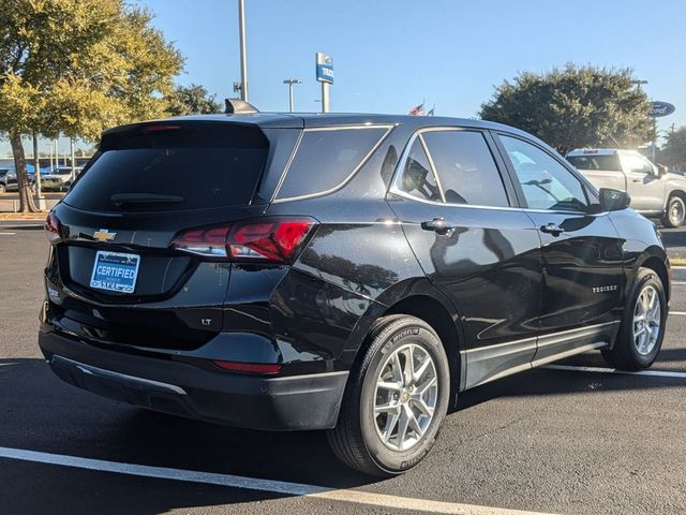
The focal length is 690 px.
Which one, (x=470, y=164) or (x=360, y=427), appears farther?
(x=470, y=164)

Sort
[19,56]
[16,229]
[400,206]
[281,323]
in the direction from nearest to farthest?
[281,323]
[400,206]
[16,229]
[19,56]

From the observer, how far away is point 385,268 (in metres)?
3.34

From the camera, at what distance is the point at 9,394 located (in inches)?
190

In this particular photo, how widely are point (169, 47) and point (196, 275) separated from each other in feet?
97.2

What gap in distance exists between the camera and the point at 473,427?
424cm

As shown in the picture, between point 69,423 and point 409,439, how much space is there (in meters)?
2.14

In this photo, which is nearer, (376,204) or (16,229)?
(376,204)

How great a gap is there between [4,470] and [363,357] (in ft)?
6.46

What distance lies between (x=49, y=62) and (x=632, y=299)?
22342mm

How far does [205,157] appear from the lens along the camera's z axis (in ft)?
10.9

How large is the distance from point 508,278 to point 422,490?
1.33 metres

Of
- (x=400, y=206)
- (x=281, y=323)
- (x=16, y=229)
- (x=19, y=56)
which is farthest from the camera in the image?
(x=19, y=56)

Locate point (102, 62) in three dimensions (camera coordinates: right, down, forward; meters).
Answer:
(-8.08, -6.53, 23.30)

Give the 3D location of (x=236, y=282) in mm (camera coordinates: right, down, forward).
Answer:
(-457, 108, 2973)

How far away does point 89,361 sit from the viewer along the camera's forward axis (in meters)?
3.37

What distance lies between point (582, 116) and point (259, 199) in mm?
38416

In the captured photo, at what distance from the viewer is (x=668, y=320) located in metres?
7.21

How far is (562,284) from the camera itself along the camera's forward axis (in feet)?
14.6

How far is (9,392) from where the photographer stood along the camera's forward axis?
4.87 meters

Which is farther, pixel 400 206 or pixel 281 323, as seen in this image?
pixel 400 206

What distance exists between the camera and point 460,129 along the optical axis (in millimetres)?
4160

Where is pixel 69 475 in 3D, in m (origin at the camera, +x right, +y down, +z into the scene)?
(-1.39, 1.11, 3.52)
